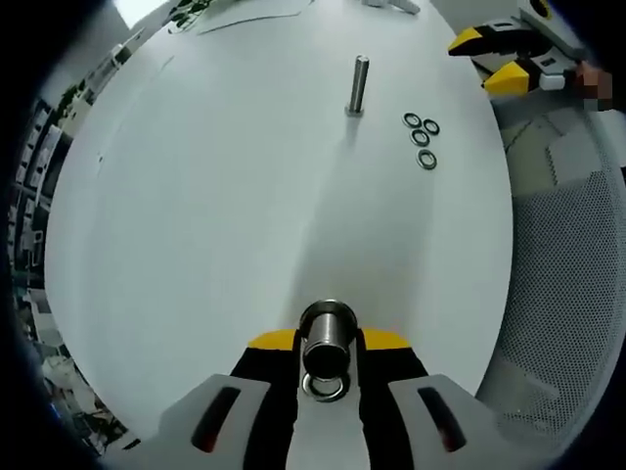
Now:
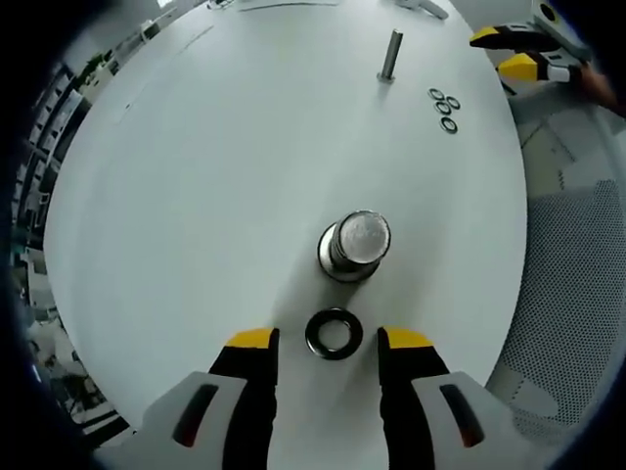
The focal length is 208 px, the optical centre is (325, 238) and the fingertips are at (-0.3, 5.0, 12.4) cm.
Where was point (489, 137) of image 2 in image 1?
[472, 160]
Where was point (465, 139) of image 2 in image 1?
[445, 171]
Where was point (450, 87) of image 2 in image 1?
[427, 108]
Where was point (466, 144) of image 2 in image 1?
[446, 177]
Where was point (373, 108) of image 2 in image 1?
[342, 146]
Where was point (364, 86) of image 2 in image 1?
[332, 120]
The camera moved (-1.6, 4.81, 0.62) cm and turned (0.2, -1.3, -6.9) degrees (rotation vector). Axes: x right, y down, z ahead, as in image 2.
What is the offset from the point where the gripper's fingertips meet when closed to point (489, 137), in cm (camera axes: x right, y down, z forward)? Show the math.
In image 1: (472, 160)
Lens distortion: too large to triangulate
Estimated depth: about 14.6 cm
Right of the camera: about 17.2 cm
Down from the camera: about -10.6 cm
Offset = (right, down, depth) - fingertips = (17.2, -10.6, 14.6) - (-0.3, 5.0, 12.4) = (17.5, -15.6, 2.2) cm
Between the fingers? no
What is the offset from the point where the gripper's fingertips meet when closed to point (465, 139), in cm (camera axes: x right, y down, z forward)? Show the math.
In image 1: (445, 171)
Lens distortion: too large to triangulate
Estimated depth: about 14.5 cm
Right of the camera: about 13.1 cm
Down from the camera: about -9.3 cm
Offset = (right, down, depth) - fingertips = (13.1, -9.3, 14.5) - (-0.3, 5.0, 12.4) = (13.4, -14.3, 2.1) cm
Between the fingers? no
